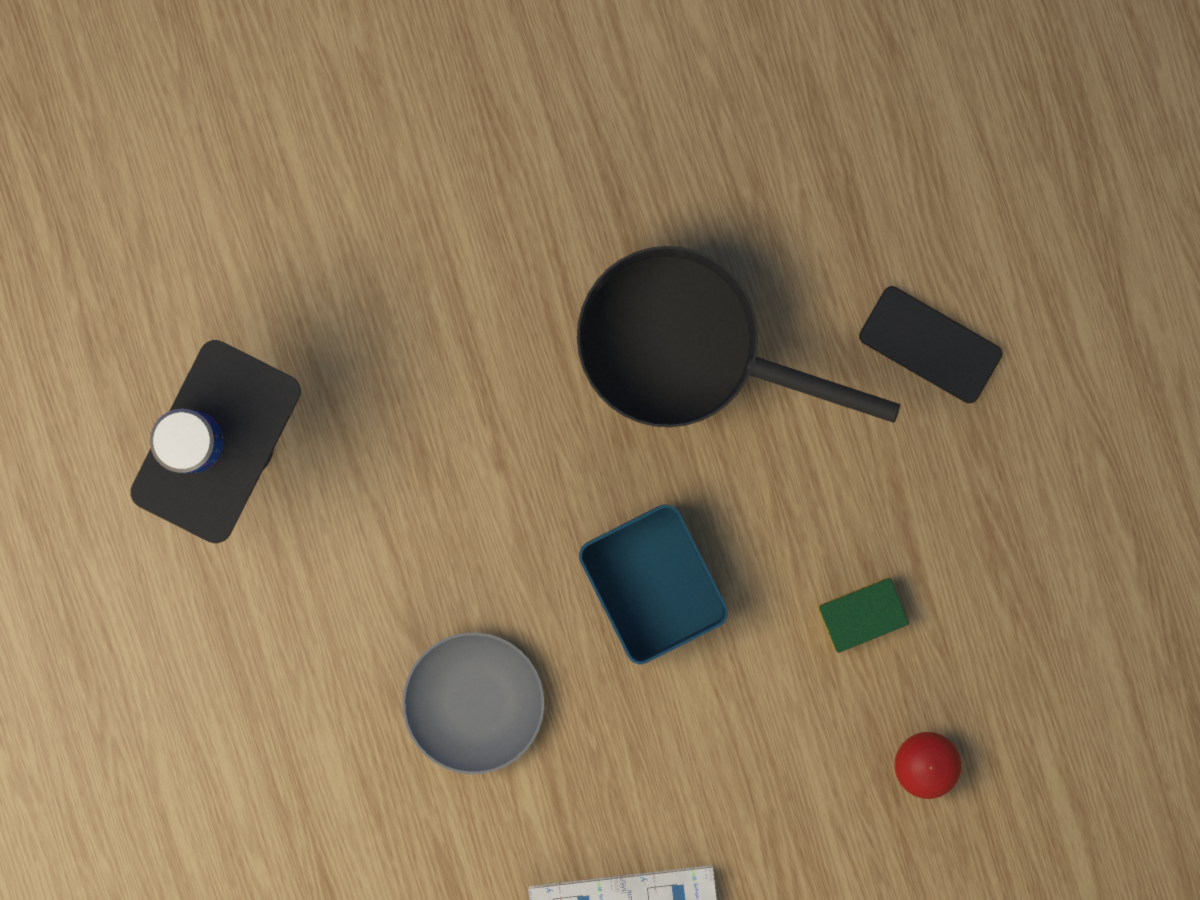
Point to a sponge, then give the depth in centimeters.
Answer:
[863, 615], 479.1 centimeters

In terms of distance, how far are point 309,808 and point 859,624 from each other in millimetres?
652

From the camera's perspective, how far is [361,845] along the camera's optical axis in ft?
15.83

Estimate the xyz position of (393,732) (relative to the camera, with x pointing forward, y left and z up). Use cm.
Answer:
(482.6, 23.2, -31.8)

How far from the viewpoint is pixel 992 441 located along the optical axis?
482.8 centimetres

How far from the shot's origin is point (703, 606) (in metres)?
4.82

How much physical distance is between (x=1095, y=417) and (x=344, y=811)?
3.133ft

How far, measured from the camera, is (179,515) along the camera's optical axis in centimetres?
454.0

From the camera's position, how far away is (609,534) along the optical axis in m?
4.74

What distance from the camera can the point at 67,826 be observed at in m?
4.83

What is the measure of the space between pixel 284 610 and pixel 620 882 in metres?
0.49

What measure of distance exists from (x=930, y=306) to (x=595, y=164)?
1.345 ft

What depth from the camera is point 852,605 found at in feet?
15.72

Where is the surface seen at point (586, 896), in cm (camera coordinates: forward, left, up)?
(479.3, 1.5, -49.9)

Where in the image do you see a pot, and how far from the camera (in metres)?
(684,342), 4.825 metres

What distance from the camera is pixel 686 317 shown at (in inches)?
189.98
